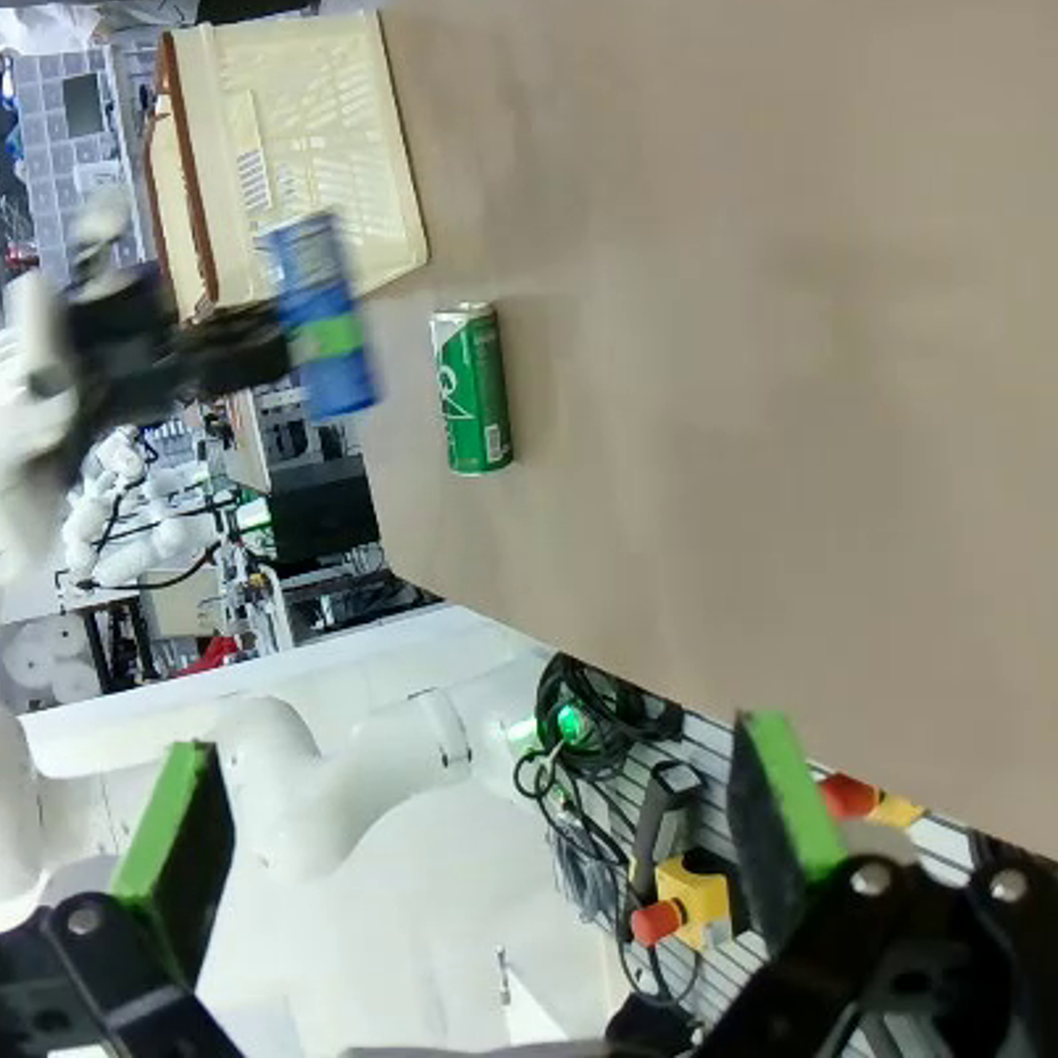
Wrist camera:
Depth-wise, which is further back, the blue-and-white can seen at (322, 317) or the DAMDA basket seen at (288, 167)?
The DAMDA basket
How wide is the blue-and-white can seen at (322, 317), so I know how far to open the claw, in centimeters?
Approximately 5.2cm
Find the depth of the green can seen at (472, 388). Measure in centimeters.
Approximately 72.3cm
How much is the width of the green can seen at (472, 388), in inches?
Approximately 2.1in
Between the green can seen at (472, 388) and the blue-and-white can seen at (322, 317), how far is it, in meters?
Approximately 0.177m
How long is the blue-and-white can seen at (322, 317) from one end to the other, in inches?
Approximately 5.0in
